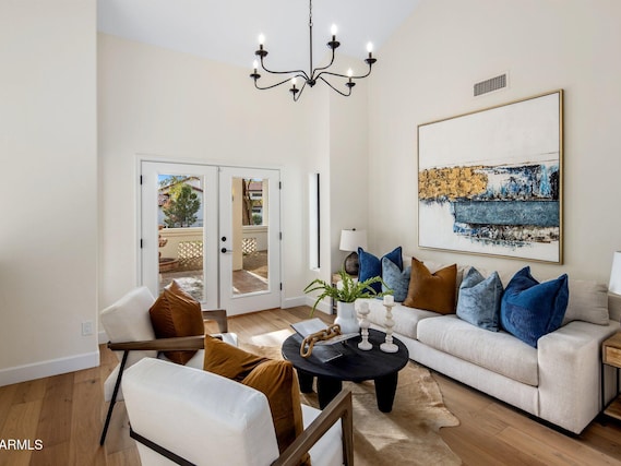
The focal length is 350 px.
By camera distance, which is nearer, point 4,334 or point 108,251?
point 4,334

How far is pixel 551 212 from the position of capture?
3078mm

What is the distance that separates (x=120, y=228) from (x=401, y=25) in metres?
4.20

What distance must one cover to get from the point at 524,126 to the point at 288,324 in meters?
3.29

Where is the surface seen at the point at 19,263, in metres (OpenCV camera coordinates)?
(-2.40, 0.25, 2.92)

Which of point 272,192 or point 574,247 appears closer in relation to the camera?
point 574,247

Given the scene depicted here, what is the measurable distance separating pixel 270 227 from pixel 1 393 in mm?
3148

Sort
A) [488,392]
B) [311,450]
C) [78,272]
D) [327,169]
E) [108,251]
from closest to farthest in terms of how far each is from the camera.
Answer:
[311,450], [488,392], [78,272], [108,251], [327,169]

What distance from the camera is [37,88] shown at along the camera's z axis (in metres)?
2.96

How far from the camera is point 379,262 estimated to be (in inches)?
159

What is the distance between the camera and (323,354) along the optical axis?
2.37 metres

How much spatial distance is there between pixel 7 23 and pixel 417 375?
4444 millimetres

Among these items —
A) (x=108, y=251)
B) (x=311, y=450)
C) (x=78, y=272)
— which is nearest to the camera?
(x=311, y=450)

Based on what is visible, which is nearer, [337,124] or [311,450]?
[311,450]

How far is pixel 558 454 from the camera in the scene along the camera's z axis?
204 centimetres

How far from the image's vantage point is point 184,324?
91.8 inches

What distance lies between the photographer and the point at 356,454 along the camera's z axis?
2.06m

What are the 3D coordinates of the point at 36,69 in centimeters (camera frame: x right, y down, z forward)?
(-228, -136, 295)

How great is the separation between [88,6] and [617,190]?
4673 mm

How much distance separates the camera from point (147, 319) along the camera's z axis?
233 cm

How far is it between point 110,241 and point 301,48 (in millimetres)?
3320

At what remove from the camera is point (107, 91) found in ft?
12.4

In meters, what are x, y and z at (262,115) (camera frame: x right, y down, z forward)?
(-0.65, -1.60, 4.80)
